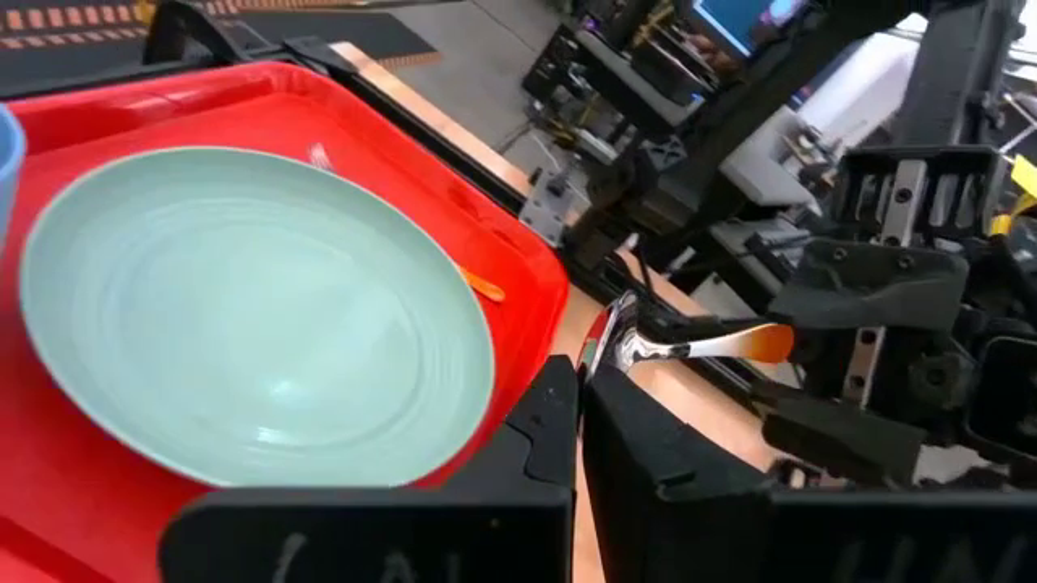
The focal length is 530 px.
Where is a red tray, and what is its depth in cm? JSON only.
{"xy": [91, 501], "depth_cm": 20.9}
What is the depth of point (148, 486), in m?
0.224
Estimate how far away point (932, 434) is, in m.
0.205
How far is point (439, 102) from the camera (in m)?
2.786
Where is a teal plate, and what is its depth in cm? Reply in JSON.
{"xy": [253, 314], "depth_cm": 31.1}
